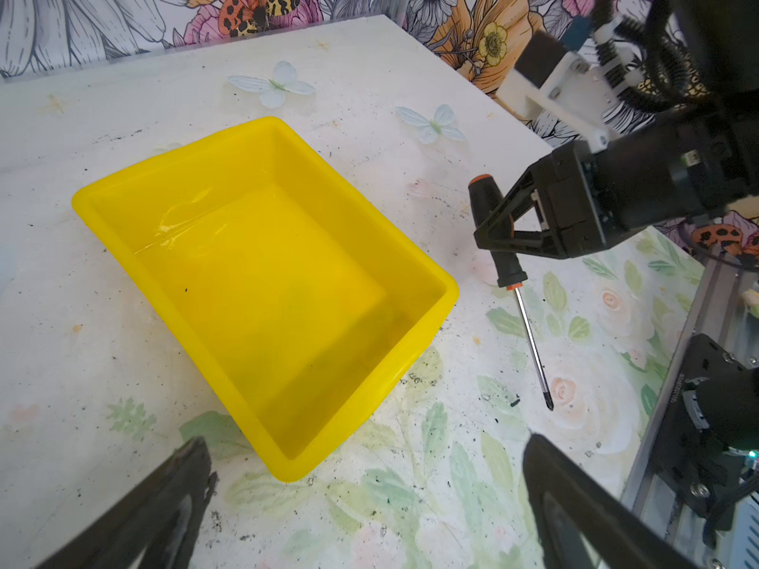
Prompt: How far is the yellow bin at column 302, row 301 beyond where the jaws currently end, along the gripper axis?
[A] 37 cm
[B] 20 cm
Response: [B]

Prompt: Should the gripper go up or down in the onboard camera view so it's aimed squarely at the screwdriver?
[A] down
[B] up
Response: [B]

Prompt: How far to go forward till I'm level with the screwdriver?
[A] 7 cm
[B] 38 cm
[C] 21 cm
[D] 12 cm
Response: [C]

Prompt: Is the screwdriver on the gripper's right or left side?
[A] left
[B] right
Response: [B]

Prompt: Where is the yellow bin left-right relative to the gripper fingers, and how far?
[A] left by 6 cm
[B] right by 6 cm
Response: [A]

